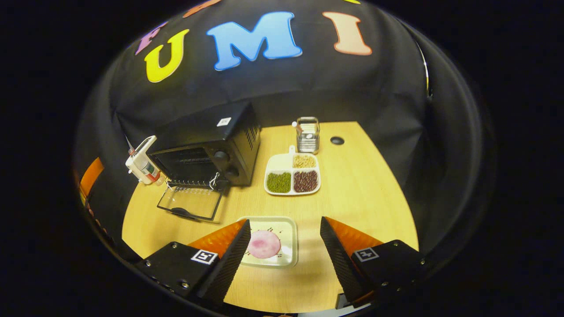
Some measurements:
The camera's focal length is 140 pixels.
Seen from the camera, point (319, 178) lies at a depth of 41.3 centimetres.
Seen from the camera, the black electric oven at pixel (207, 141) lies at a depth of 28.5 centimetres.
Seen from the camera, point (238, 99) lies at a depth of 53.4 centimetres.
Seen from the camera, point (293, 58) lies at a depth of 40.9 centimetres.
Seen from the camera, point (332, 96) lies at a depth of 52.8 centimetres.
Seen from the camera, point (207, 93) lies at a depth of 49.6 centimetres.
